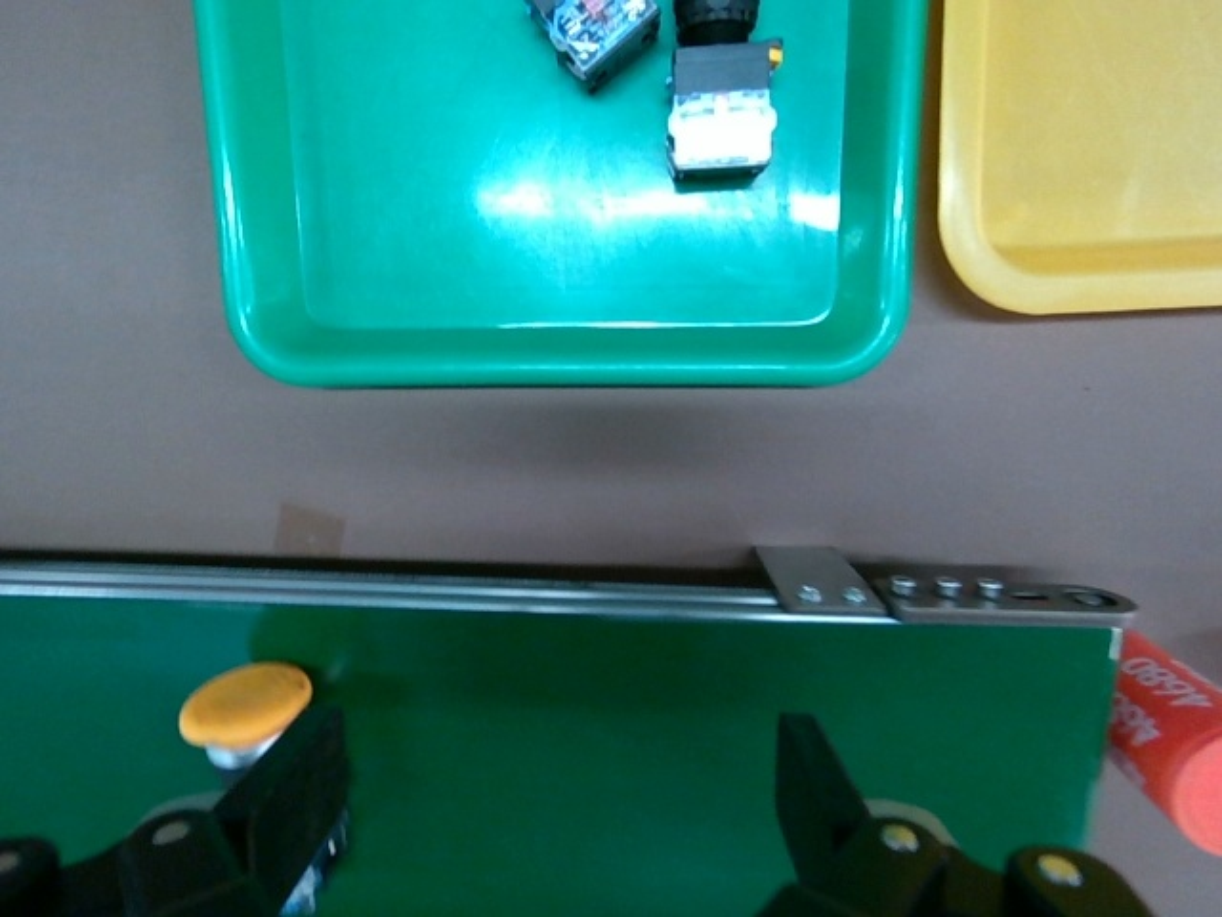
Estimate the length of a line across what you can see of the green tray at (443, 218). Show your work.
Physical size ≈ 24.9 cm
Edge pixels: (216, 192), (911, 192)
Size in the image = 911 − 216 = 695 px
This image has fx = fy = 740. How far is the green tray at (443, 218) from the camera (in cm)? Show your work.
Distance from the camera = focal length × physical size ÷ size in the image = 740 × 24.9 ÷ 695 = 26.5 cm
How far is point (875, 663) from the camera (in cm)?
24.2
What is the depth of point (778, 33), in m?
0.270
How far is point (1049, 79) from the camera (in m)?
0.267
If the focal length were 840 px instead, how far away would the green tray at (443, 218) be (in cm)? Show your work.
Distance from the camera = focal length × physical size ÷ size in the image = 840 × 24.9 ÷ 695 = 30.1 cm
